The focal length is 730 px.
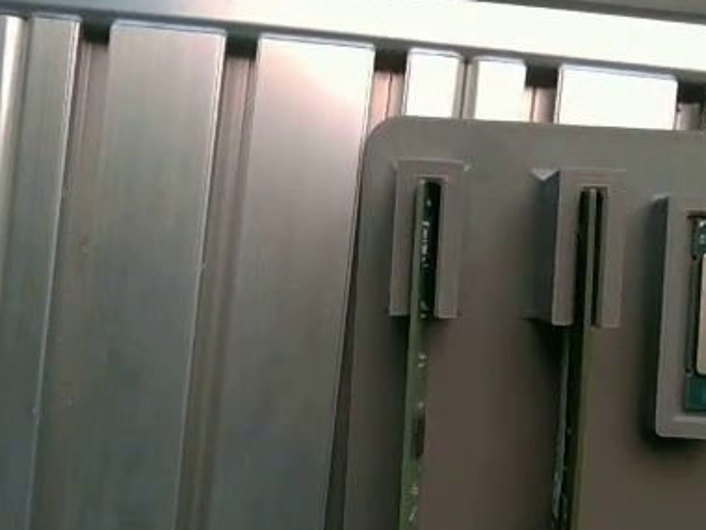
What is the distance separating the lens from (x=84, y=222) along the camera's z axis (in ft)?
0.654

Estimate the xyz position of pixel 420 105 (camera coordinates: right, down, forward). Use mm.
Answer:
(18, -42, 193)

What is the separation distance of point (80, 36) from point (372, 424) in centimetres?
13.0

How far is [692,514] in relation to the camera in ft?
0.583

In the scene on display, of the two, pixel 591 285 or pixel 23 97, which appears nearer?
pixel 591 285

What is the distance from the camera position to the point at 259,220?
19.5cm

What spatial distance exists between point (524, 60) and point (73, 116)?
0.121 m

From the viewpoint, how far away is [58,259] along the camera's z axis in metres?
0.199

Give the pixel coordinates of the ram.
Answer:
[422, 367]

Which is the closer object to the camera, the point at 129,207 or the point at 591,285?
the point at 591,285

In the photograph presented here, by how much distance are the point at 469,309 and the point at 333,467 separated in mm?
55

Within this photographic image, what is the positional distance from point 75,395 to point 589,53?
0.538 feet

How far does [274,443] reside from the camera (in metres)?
0.193

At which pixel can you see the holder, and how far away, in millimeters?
(677, 322), 170 millimeters

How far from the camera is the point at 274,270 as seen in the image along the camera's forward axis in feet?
0.637

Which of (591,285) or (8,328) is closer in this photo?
(591,285)

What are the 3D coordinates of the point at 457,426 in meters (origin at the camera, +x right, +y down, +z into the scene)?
(0.027, 0.041, 0.183)

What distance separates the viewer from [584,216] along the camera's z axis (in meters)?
0.157

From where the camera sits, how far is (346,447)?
0.191 meters
